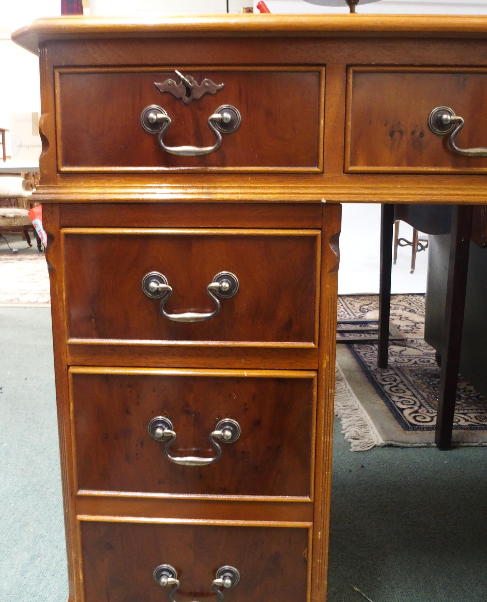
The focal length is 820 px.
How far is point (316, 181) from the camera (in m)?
1.03
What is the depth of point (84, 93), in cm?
102.0
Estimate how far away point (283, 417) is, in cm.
107.2
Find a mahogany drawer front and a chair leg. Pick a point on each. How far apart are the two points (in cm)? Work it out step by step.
Mahogany drawer front: pixel (139, 150), depth ≈ 102.8 cm
Chair leg: pixel (452, 323), depth ≈ 156.0 cm
Gap across the image ≈ 57.9 cm
Depth gap = 156.0 - 102.8 = 53.2 cm
Straight-line distance = sqrt(gap across the image^2 + depth gap^2) = sqrt(57.9^2 + 53.2^2) = 78.6 cm
